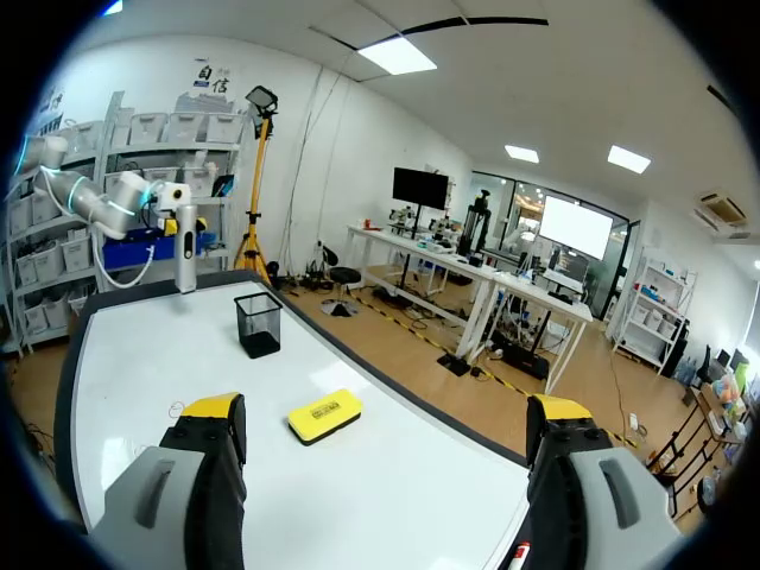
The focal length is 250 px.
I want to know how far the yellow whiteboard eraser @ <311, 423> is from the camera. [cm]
About 29.3 cm from the camera.

